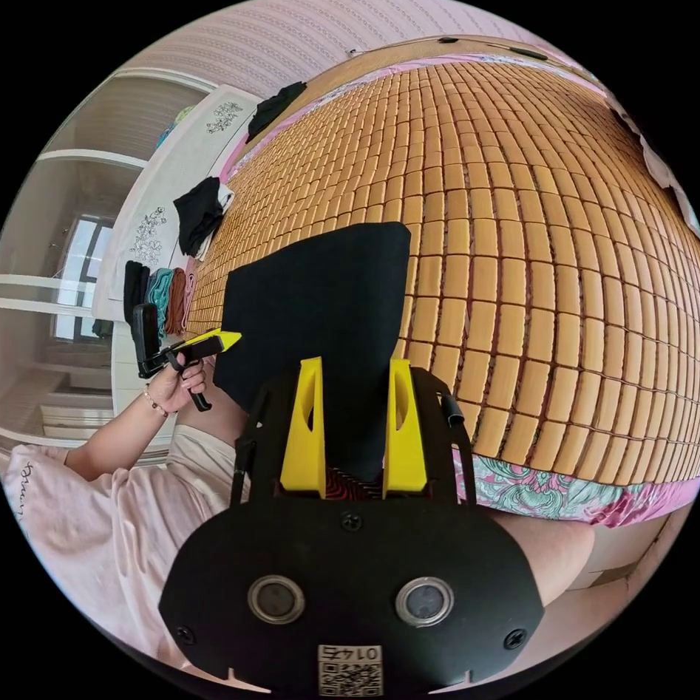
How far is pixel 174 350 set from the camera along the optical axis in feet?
0.78

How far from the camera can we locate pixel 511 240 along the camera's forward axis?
134mm

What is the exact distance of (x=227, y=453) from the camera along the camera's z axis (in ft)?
1.07

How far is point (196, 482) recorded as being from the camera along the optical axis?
21.8cm

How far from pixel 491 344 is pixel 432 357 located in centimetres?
5.1

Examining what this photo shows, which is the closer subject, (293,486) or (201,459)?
(293,486)

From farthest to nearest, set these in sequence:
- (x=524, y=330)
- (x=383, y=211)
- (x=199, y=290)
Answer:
(x=199, y=290) > (x=383, y=211) > (x=524, y=330)

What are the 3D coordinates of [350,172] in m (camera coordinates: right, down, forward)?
(0.000, -0.283, 0.265)

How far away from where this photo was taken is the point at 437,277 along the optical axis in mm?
172

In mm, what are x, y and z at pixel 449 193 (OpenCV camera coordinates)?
(103, -166, 169)

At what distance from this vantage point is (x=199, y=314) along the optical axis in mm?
586

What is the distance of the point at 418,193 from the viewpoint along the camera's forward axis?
0.626 feet

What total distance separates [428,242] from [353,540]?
221 millimetres

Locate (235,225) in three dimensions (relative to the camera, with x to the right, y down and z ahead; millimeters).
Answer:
(-345, -380, 514)

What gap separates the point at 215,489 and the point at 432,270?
39.0 cm

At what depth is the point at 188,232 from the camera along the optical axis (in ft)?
1.88

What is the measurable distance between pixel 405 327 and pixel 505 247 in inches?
4.66

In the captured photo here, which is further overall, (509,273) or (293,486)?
(509,273)

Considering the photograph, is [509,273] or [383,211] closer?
[509,273]

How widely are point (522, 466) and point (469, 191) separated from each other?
0.842ft

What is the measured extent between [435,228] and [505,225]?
68 mm

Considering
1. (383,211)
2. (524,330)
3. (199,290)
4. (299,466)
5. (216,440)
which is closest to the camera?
(299,466)

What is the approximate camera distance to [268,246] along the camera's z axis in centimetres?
35.8
